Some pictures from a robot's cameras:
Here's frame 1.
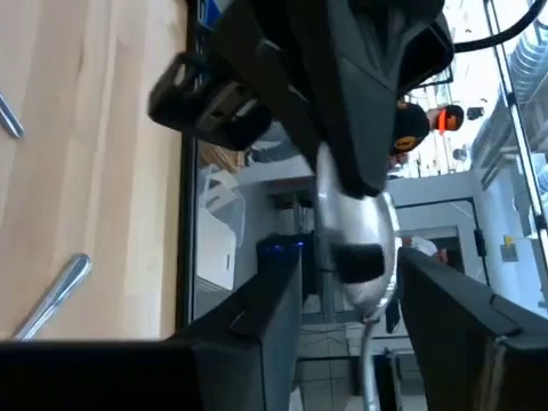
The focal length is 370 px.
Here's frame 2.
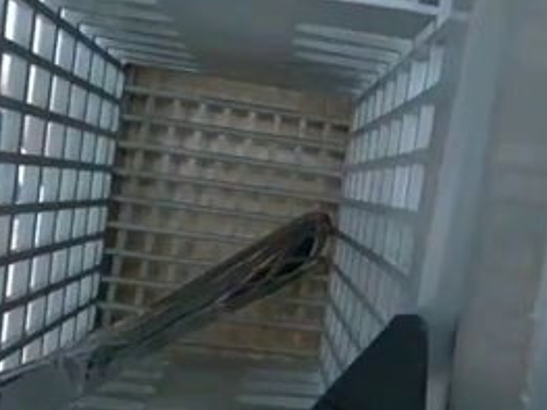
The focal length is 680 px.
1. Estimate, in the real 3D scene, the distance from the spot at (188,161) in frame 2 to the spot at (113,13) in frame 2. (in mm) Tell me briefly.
They're about 83 mm apart.
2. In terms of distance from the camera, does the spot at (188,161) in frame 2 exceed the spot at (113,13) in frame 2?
Yep.
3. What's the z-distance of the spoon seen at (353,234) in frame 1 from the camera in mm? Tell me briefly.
Approximately 104 mm.
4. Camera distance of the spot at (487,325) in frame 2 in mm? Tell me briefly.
It's 77 mm away.
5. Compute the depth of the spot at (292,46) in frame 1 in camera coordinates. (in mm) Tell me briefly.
Close to 114 mm.
